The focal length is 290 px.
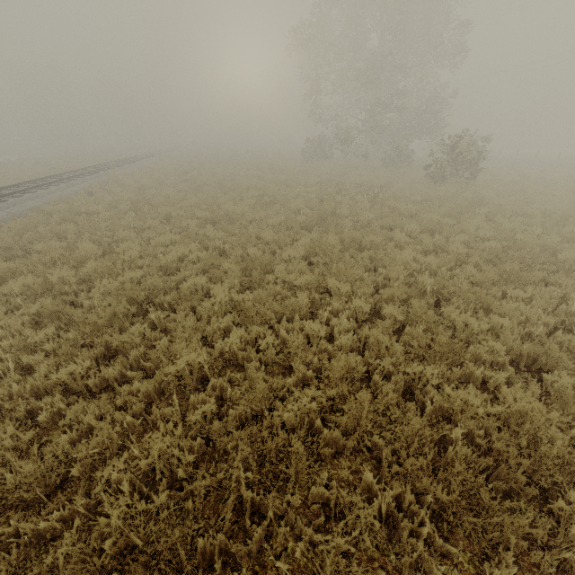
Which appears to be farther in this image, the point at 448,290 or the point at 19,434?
the point at 448,290

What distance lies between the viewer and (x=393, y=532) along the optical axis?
2.85 metres

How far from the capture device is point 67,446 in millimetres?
3273

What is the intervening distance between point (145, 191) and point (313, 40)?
68.7ft

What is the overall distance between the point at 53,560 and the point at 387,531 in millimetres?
3026

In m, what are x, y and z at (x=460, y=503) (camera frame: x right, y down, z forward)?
(1.76, 2.19, 2.92)

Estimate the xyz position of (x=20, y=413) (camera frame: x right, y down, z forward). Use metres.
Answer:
(-3.55, 1.67, 3.81)

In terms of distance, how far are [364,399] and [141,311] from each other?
510 centimetres

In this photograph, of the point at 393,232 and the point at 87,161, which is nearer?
the point at 393,232

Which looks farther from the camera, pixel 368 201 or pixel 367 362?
pixel 368 201

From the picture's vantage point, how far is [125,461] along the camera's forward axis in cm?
345

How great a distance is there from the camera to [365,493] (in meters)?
3.17

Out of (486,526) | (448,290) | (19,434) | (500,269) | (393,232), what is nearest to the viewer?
(486,526)

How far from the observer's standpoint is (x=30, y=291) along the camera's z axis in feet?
20.5

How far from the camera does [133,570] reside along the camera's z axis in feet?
7.99

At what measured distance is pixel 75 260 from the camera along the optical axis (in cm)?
795

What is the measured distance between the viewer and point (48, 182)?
54.9 ft

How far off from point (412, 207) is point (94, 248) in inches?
475

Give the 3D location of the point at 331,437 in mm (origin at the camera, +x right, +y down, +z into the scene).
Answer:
(533, 1828, 3514)

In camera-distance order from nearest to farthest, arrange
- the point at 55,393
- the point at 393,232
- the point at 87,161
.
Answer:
the point at 55,393 < the point at 393,232 < the point at 87,161

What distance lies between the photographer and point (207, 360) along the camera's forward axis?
4340 mm

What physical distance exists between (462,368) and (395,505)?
2.37 metres
